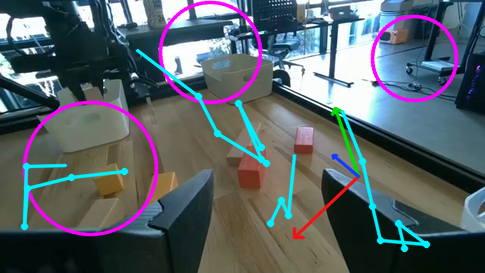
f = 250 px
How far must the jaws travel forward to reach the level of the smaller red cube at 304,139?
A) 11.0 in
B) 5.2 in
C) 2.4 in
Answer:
A)
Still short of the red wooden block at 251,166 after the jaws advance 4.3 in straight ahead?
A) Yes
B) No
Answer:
A)
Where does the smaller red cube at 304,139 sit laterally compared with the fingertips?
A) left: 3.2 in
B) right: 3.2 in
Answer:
B)
